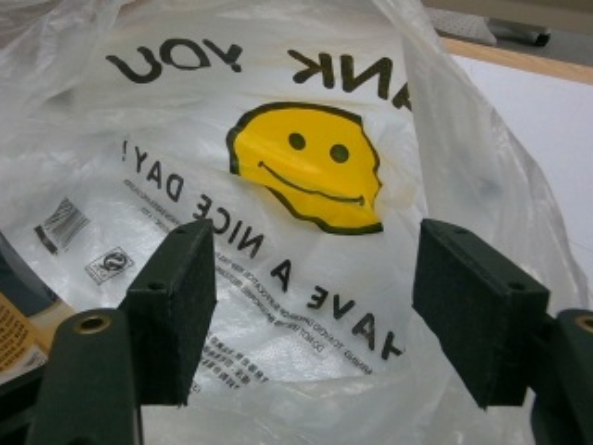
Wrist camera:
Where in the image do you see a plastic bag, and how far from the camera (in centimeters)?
(195,186), 23.6 cm
